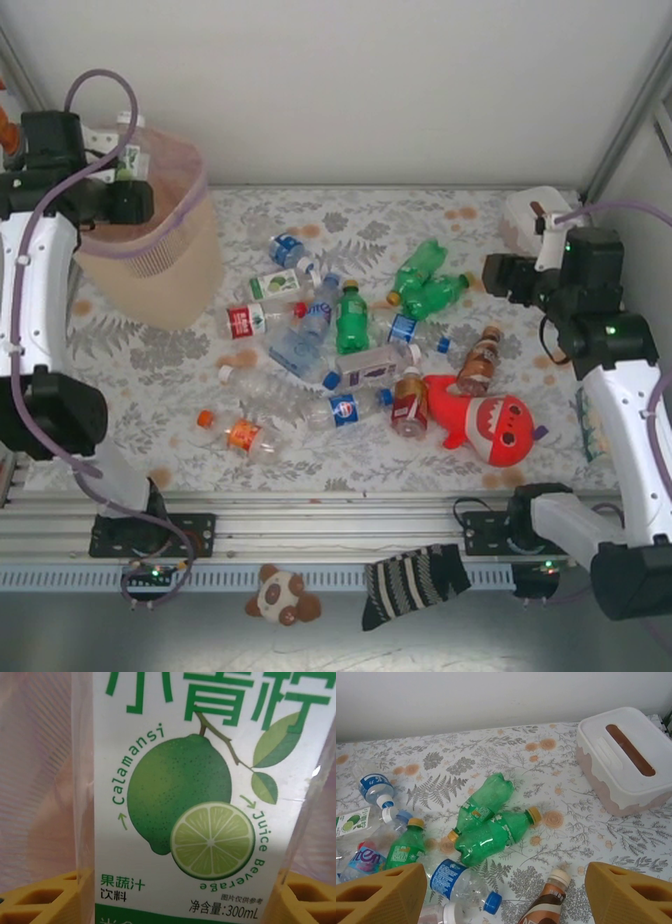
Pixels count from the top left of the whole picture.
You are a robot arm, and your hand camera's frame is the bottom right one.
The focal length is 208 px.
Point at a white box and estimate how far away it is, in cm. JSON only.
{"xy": [624, 756], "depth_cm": 35.1}
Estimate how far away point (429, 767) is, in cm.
54.0
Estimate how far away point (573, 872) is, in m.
0.351
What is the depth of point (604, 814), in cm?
39.2
